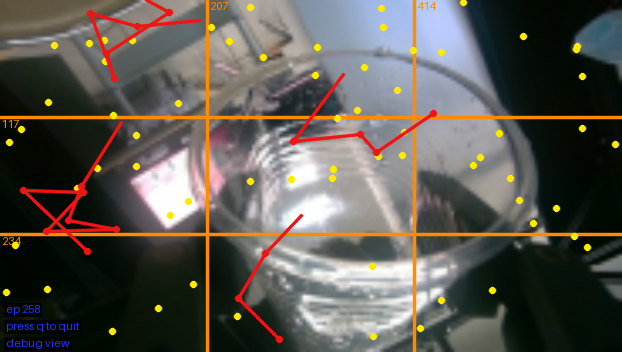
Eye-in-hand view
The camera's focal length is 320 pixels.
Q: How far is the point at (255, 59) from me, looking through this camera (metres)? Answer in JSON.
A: {"result_m": 1.65}
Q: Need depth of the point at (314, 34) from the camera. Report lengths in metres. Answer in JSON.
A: {"result_m": 1.53}
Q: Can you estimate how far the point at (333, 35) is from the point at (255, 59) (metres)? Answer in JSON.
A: {"result_m": 0.42}
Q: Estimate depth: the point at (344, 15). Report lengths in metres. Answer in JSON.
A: {"result_m": 1.51}
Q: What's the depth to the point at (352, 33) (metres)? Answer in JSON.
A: {"result_m": 1.53}
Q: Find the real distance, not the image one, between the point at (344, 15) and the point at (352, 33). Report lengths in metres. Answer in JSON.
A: {"result_m": 0.09}
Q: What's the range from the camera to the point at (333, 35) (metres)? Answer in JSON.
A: {"result_m": 1.53}
